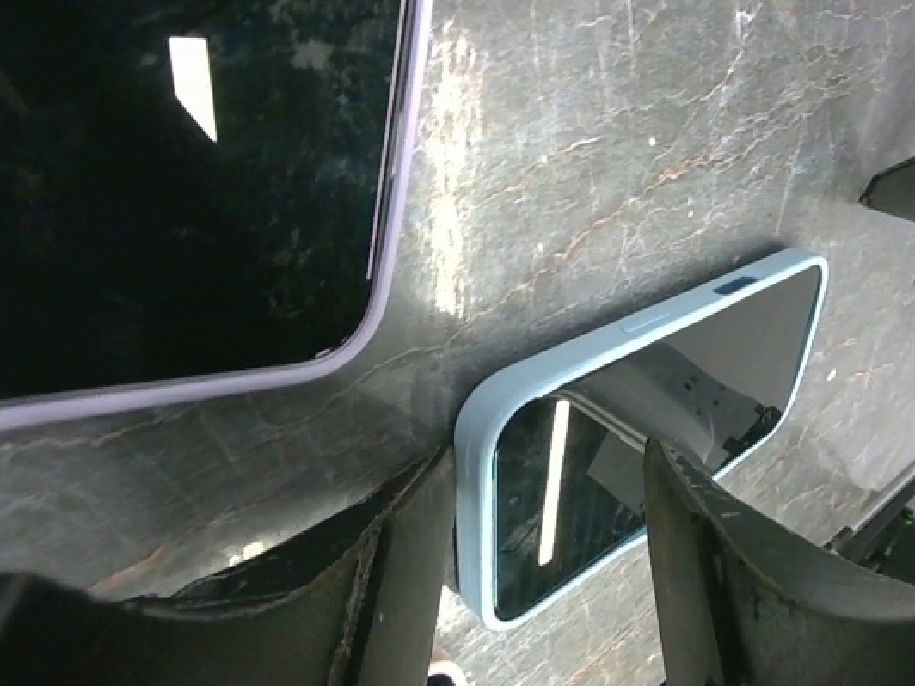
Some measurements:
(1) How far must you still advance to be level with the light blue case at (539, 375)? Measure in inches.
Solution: About 0.5 in.
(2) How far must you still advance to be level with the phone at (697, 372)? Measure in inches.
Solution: About 1.7 in.
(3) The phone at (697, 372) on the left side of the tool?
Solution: no
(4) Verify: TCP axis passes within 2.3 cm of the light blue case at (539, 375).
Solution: yes
